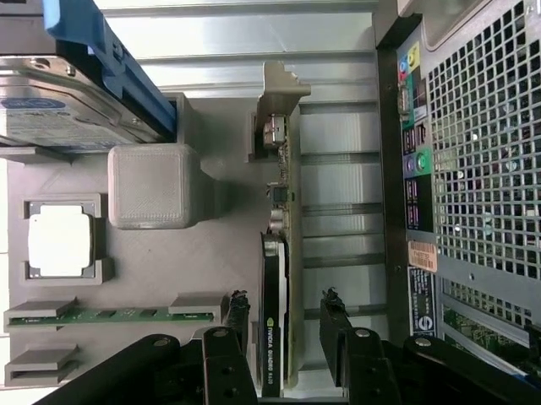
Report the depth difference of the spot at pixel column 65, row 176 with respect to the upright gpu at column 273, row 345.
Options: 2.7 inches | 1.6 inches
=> 2.7 inches
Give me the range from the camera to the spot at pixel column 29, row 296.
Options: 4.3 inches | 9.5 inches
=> 9.5 inches
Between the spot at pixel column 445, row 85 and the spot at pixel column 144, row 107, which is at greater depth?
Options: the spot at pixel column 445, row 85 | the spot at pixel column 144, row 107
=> the spot at pixel column 445, row 85
